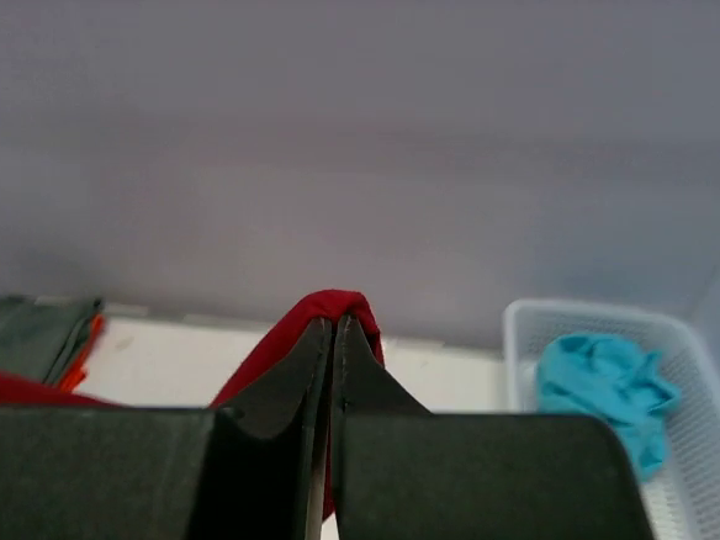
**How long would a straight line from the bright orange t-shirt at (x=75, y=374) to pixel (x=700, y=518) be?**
0.887 m

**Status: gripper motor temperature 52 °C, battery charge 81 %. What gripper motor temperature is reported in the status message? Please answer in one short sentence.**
The reported gripper motor temperature is 52 °C.

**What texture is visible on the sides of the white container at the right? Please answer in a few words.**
A fine, mesh-like perforated texture

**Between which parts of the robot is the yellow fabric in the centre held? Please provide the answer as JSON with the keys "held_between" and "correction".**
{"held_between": "the gripper's two fingers", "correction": "The fabric in the centre is red, not yellow."}

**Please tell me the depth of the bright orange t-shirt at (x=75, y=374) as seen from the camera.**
0.761 m

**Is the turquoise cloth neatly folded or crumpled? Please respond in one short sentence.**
The turquoise cloth is crumpled.

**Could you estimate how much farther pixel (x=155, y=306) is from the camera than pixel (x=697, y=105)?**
0.365 m

